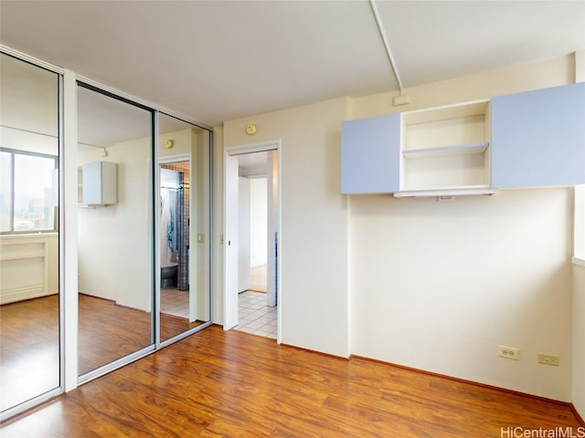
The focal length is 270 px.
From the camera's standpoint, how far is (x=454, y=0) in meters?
1.52

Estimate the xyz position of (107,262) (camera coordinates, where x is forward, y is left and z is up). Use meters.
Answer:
(2.65, 1.79, -0.42)

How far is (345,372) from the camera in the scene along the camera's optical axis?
8.20 feet

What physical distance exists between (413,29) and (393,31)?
0.12 metres

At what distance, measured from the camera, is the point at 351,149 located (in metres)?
2.46

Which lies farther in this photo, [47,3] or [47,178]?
[47,178]

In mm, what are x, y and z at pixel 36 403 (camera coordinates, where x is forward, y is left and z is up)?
(2010, 1880, -1357)

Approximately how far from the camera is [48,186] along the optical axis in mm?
2174

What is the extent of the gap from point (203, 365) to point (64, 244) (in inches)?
63.0

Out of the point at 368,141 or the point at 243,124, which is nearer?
the point at 368,141

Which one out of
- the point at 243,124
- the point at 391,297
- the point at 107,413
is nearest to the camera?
the point at 107,413

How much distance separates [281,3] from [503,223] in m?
2.26

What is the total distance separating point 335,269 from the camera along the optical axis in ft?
9.12

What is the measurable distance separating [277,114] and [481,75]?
1913 mm

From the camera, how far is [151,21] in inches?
65.2

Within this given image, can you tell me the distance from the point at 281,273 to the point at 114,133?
2236mm

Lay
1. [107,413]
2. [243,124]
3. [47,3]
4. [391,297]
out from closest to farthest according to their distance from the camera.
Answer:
[47,3] < [107,413] < [391,297] < [243,124]

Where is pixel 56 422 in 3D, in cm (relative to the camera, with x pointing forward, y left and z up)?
(185, 160, -138)

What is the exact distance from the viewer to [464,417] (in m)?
1.93

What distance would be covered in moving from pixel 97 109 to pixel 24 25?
923 mm

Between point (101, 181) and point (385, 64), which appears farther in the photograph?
point (101, 181)

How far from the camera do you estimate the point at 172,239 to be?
3203 millimetres

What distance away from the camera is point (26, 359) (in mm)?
2107
